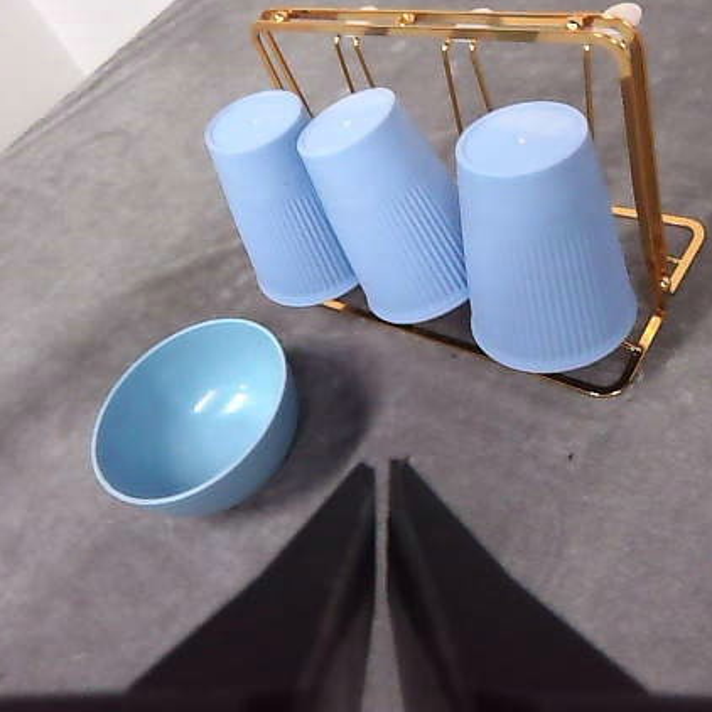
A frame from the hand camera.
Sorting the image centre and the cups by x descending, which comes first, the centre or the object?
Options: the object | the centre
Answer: the object
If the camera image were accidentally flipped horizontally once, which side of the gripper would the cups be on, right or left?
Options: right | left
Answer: left
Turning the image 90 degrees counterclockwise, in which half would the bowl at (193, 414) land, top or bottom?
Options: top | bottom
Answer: bottom
